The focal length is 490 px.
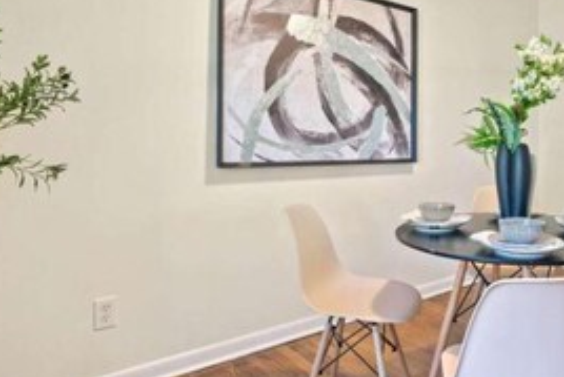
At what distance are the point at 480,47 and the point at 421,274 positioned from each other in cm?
175

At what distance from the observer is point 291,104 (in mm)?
2673

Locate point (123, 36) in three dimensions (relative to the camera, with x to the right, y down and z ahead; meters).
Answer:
(-0.64, -0.68, 2.30)

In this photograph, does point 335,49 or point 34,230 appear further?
point 335,49

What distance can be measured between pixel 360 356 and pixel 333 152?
42.3 inches

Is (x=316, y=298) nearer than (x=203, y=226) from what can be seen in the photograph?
Yes

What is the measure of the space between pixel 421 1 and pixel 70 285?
2519 millimetres

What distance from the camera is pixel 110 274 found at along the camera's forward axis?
2.42 meters

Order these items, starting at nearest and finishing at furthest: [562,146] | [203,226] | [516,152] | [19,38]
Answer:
1. [516,152]
2. [19,38]
3. [203,226]
4. [562,146]

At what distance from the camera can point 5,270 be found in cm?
223

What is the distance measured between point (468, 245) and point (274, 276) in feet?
4.52

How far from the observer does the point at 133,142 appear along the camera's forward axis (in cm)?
239

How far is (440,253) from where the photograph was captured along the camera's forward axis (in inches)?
59.7

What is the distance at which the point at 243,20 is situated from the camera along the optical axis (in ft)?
8.19

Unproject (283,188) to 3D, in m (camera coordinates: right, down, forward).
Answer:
(0.05, -0.02, 2.76)

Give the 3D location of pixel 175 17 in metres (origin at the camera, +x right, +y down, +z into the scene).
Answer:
(-0.46, -0.81, 2.39)

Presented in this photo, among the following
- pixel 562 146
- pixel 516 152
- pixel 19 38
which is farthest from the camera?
pixel 562 146

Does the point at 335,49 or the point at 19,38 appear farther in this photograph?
the point at 335,49

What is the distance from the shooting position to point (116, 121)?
7.66 feet

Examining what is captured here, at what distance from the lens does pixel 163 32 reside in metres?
2.38

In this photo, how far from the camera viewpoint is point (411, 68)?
10.1 ft

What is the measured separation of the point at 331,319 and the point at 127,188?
3.47 feet

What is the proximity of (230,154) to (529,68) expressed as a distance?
149 centimetres
